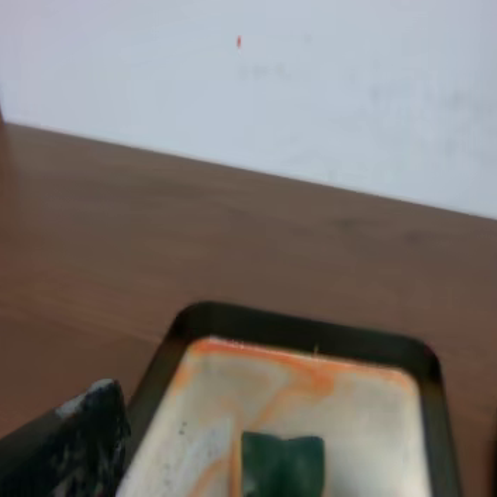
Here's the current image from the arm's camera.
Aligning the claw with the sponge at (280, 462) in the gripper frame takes 1.8 cm left and 14.3 cm down.
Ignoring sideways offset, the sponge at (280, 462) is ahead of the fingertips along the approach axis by 9.9 cm.
